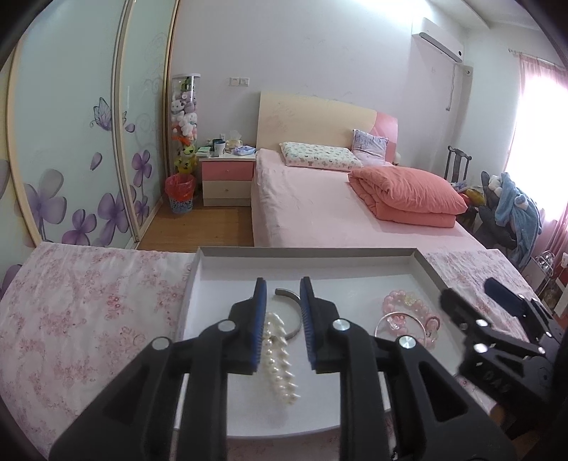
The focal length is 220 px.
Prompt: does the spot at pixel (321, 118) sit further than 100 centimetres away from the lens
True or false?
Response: true

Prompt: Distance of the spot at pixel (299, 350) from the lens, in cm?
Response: 19.0

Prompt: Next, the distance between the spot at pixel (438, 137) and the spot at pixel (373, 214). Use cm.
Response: 217.8

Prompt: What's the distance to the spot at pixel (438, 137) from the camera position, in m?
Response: 2.154

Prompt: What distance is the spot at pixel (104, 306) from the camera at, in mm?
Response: 184

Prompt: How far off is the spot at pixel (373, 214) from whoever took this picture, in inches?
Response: 45.7

